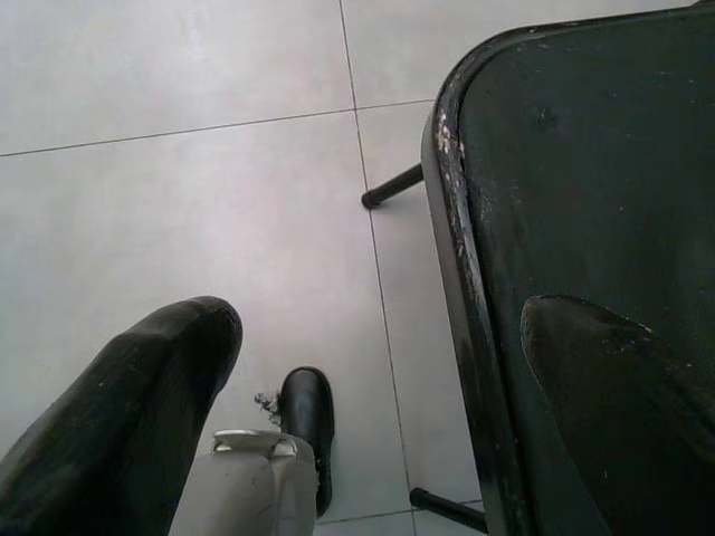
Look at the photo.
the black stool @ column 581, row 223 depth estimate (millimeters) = 217
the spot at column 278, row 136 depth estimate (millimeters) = 646
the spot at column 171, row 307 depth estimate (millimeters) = 88
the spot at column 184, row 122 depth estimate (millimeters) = 646
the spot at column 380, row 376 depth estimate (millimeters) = 623
